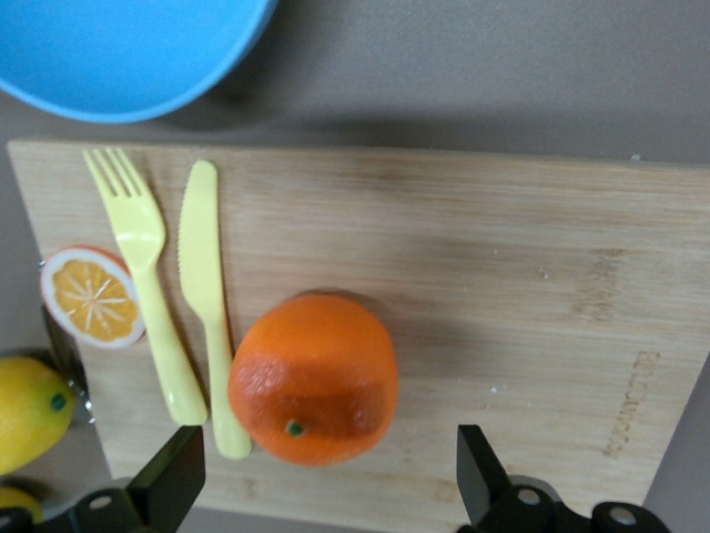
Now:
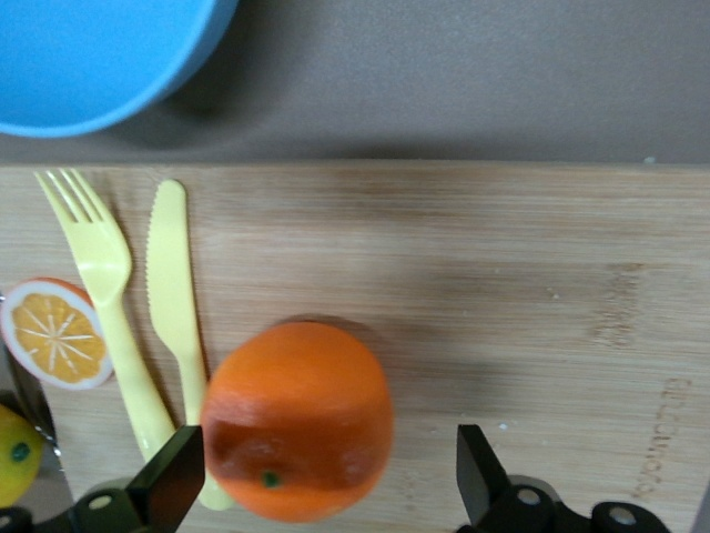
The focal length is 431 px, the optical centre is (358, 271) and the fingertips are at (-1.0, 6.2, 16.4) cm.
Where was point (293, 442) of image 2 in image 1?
[315, 398]
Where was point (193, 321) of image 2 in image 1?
[220, 289]
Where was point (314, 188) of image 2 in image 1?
[335, 172]
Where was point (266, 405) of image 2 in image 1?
[292, 367]
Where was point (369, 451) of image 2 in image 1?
[379, 407]
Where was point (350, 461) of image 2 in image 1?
[360, 417]
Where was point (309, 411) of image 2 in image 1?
[329, 372]
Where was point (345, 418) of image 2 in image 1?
[358, 380]
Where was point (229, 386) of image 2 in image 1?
[257, 350]
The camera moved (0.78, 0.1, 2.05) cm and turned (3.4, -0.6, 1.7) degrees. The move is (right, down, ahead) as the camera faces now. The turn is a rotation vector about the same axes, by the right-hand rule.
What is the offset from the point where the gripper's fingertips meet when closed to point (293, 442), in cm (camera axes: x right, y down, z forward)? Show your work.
Same point in image 1: (315, 398)
Lens distortion: small
With the camera's turn undone = (315, 398) rotated by (-3.4, 0.6, -1.7) degrees = (323, 427)
Parallax in x = 323 − 293 = 30 px
Pixels from centre = 323 − 358 = -35 px
Depth = (focal length × move right − pixels from centre × move ahead) / parallax = (431 × 0.78 − (-35) × 2.05) / 30 = (336.18 − (-71.75)) / 30 = 407.93 / 30 = 13.6 cm
Right of the camera = (x − centre x) × depth / focal length = (293 − 358) × 13.6 / 431 = -2.1 cm
Down from the camera = (y − centre y) × depth / focal length = (442 − 271) × 13.6 / 431 = 5.4 cm
From the fingertips = (right, down, depth) − fingertips = (-2.1, 5.4, 13.6) − (-1.0, 6.2, 16.4) = (-1.1, -0.8, -2.8) cm
Between the fingers? maybe
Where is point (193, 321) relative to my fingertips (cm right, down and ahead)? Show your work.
Same point in image 1: (220, 289)
Lens distortion: small
With the camera's turn undone = (220, 289) rotated by (-3.4, 0.6, -1.7) degrees = (225, 319)
Parallax in x = 225 − 193 = 32 px
Pixels from centre = 225 − 358 = -133 px
Depth = (focal length × move right − pixels from centre × move ahead) / parallax = (431 × 0.78 − (-133) × 2.05) / 32 = (336.18 − (-272.65)) / 32 = 608.83 / 32 = 19.0 cm
Right of the camera = (x − centre x) × depth / focal length = (193 − 358) × 19.0 / 431 = -7.3 cm
Down from the camera = (y − centre y) × depth / focal length = (321 − 271) × 19.0 / 431 = 2.2 cm
From the fingertips = (right, down, depth) − fingertips = (-7.3, 2.2, 19.0) − (-1.0, 6.2, 16.4) = (-6.3, -4.0, 2.6) cm
Between the fingers? no
